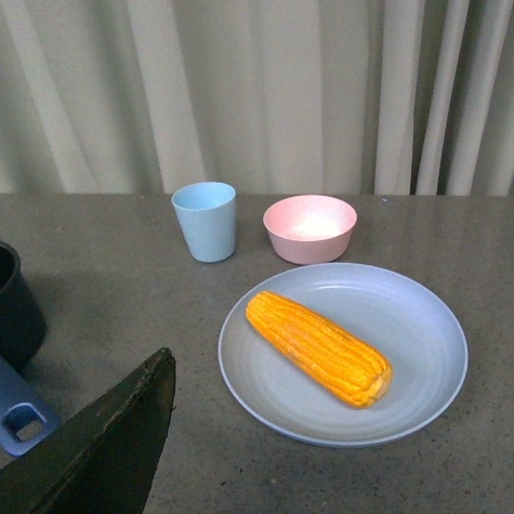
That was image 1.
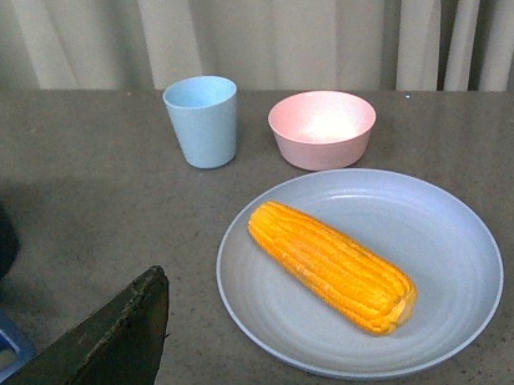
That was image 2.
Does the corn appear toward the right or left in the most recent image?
right
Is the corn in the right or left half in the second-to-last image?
right
